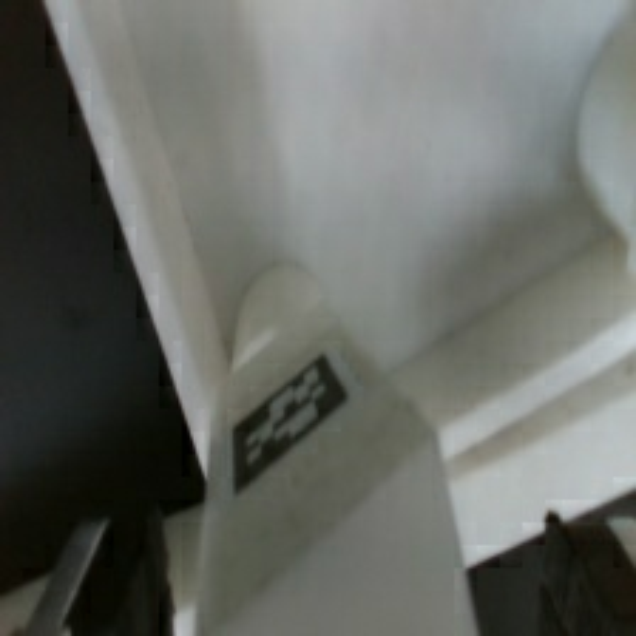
The leg located at (319, 484) has a depth from the camera of 6 cm.
The estimated distance from the leg located at (319, 484) to point (160, 97) is 10 cm.
Seen from the camera, point (325, 72) lies at a depth of 13 cm.
